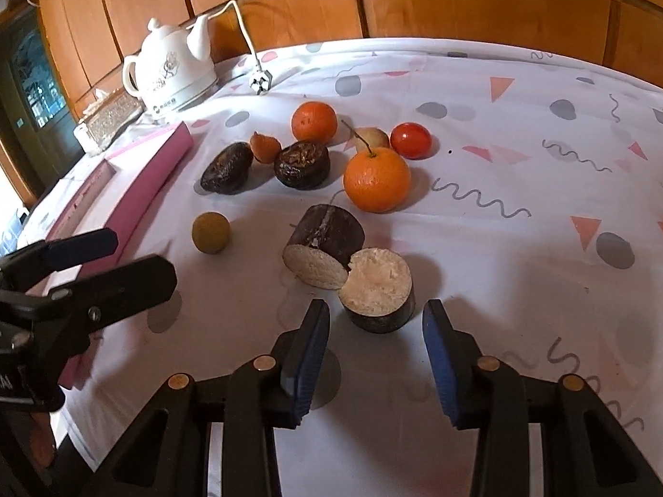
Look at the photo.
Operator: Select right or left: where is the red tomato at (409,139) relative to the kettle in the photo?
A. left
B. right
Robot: B
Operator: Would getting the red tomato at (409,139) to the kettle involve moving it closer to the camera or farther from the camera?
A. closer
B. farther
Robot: B
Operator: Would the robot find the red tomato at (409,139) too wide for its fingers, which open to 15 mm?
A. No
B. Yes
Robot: B
